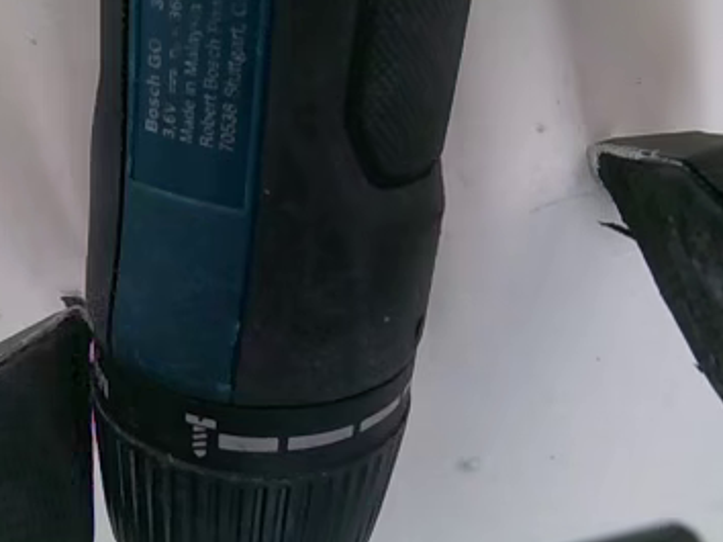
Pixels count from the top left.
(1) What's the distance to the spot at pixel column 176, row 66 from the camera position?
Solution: About 6.9 cm.
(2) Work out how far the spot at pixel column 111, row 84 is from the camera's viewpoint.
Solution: About 7.4 cm.
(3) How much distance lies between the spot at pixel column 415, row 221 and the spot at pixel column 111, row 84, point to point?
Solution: About 3.3 cm.
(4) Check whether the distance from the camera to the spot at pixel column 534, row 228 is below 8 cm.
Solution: No.
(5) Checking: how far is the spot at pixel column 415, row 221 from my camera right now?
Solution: About 8.4 cm.
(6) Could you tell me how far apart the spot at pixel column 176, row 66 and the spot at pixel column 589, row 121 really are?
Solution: About 5.9 cm.
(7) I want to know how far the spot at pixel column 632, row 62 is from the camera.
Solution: About 10.4 cm.
